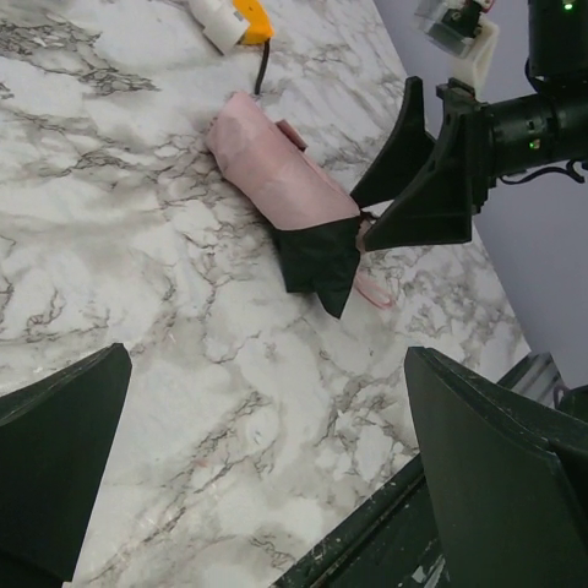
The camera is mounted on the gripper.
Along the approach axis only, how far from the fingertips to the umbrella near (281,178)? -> Approximately 23.9 centimeters
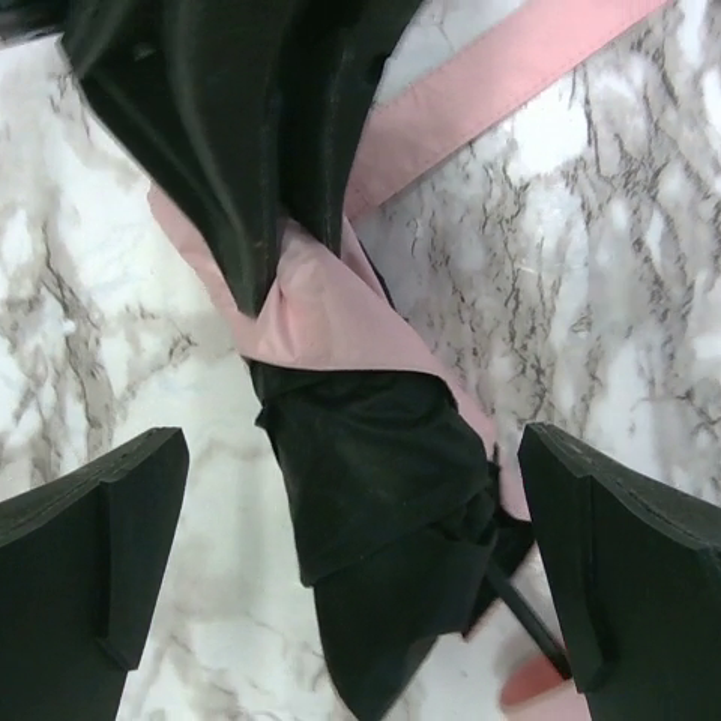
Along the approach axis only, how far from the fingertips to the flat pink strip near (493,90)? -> Approximately 12.9 centimeters
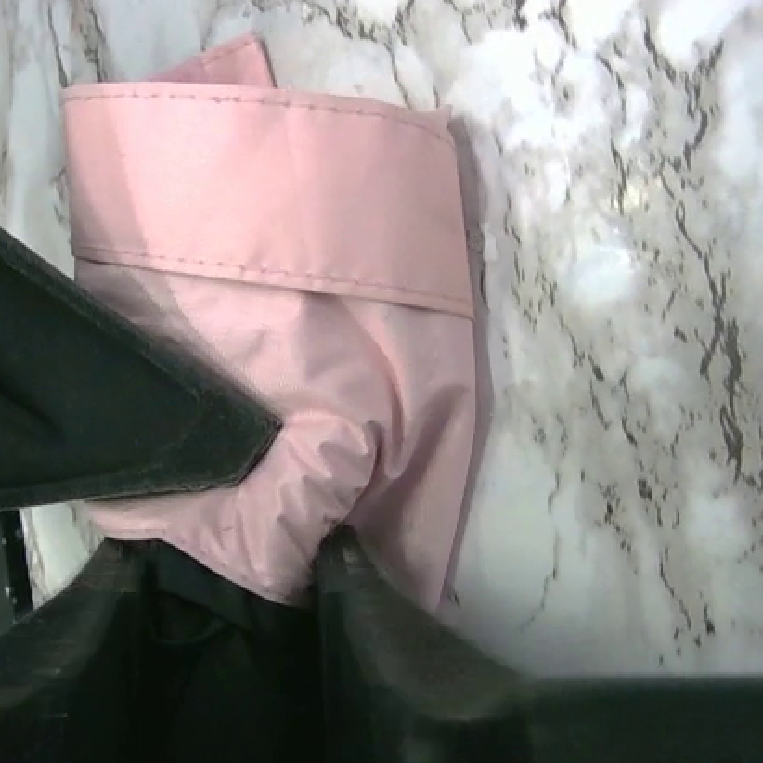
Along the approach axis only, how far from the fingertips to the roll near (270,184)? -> Approximately 3.4 centimeters
